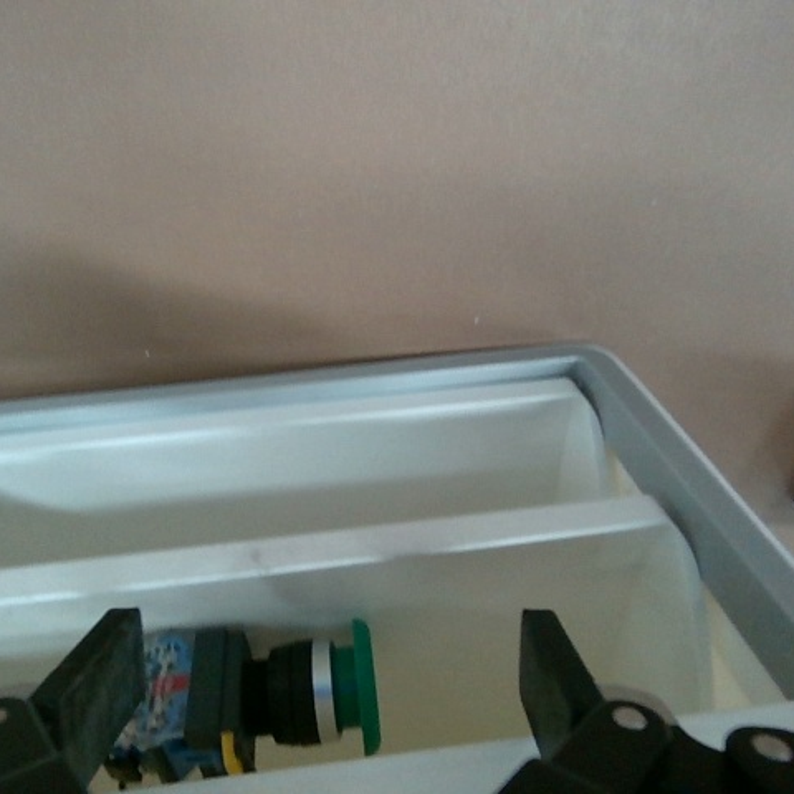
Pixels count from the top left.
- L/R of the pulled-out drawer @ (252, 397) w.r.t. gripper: left
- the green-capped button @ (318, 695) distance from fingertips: 25 millimeters
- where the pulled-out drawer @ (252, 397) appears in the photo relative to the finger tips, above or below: above
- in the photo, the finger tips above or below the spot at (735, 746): above
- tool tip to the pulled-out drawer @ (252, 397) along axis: 75 millimeters
